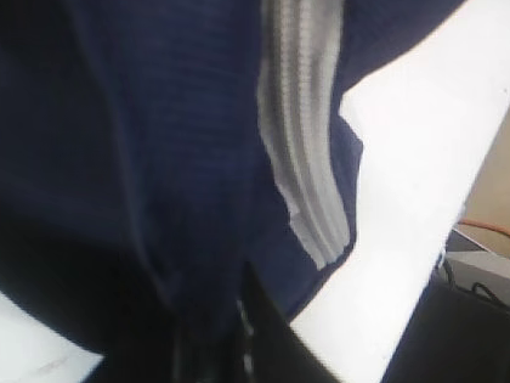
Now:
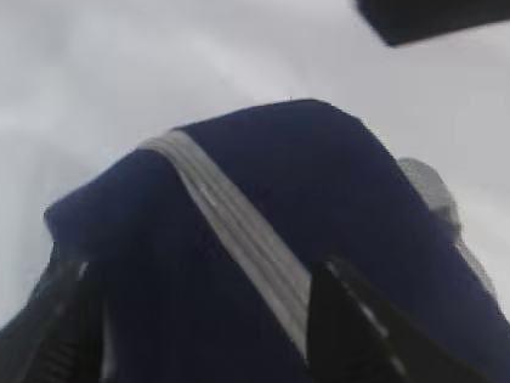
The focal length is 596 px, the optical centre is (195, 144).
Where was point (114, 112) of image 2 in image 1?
out of view
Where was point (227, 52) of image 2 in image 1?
out of view
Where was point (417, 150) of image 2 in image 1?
out of view
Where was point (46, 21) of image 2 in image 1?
out of view
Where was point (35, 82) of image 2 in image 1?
out of view
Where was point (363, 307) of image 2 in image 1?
on the gripper
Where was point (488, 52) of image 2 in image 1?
out of view
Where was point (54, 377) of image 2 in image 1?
on the gripper
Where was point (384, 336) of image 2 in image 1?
on the gripper
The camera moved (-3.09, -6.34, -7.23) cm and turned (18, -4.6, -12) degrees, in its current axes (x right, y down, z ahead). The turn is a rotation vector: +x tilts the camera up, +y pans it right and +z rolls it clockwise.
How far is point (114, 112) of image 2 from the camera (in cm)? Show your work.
Match in image 1: out of view, so can't triangulate
Estimated depth: about 40.0 cm
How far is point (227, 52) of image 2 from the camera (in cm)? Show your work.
Match in image 1: out of view, so can't triangulate
Estimated depth: about 42.8 cm
